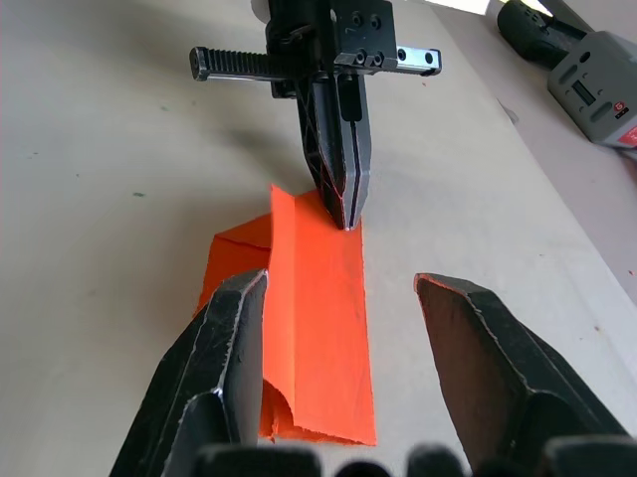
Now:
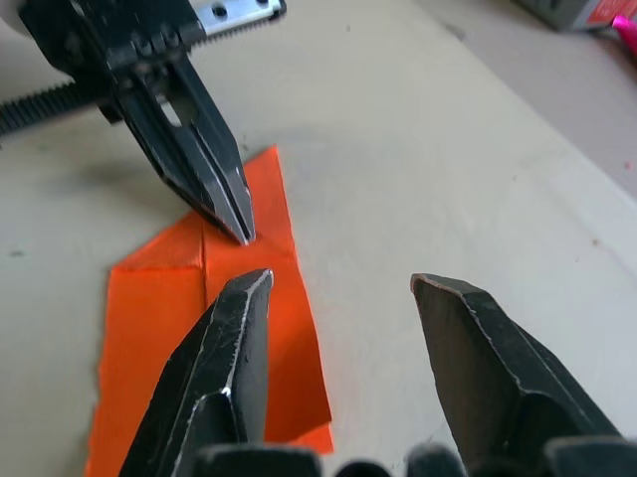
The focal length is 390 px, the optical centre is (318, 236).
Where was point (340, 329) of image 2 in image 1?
[386, 339]
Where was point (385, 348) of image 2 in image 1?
[419, 366]
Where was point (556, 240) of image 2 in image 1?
[566, 317]
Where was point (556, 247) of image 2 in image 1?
[565, 323]
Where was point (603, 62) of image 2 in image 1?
[623, 178]
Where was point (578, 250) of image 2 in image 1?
[582, 331]
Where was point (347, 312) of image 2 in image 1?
[393, 327]
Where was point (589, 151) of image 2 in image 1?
[602, 250]
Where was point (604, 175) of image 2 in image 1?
[611, 274]
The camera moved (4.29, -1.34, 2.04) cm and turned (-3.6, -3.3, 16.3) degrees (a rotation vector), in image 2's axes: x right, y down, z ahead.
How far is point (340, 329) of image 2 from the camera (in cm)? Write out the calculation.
In image 1: (386, 339)
Lens distortion: small
Without the rotation = (386, 339) rotated by (3.6, 3.3, -16.3) degrees = (431, 288)
Disparity in x = 431 - 340 = 91 px
Pixels from centre = 431 - 318 = 113 px
Depth = (focal length * move right - pixels from centre * move ahead) / disparity = (390 * 4.29 - 113 * 2.04) / 91 = (1673.1 - 230.52) / 91 = 1442.58 / 91 = 15.9 cm
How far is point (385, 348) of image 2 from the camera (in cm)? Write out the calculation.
In image 1: (419, 366)
Lens distortion: small
Without the rotation = (419, 366) rotated by (3.6, 3.3, -16.3) degrees = (471, 305)
Disparity in x = 471 - 385 = 86 px
Pixels from centre = 471 - 318 = 153 px
Depth = (focal length * move right - pixels from centre * move ahead) / disparity = (390 * 4.29 - 153 * 2.04) / 86 = (1673.1 - 312.12) / 86 = 1360.98 / 86 = 15.8 cm
